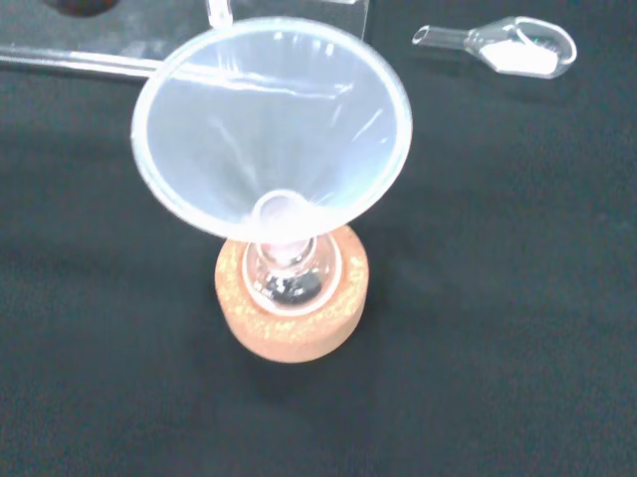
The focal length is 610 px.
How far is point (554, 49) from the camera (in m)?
0.414
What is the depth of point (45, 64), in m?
0.422
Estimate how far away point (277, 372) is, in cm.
31.7
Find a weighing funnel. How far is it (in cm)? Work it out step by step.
Location: (507, 48)
Edges: (415, 34), (577, 52)
Size in pixels = √((577 - 415)² + (52 - 34)²) = 163 px
True size ≈ 10.8 cm
Depth = focal length · true size / size in pixels = 610 · 10.8 / 163 = 40.4 cm
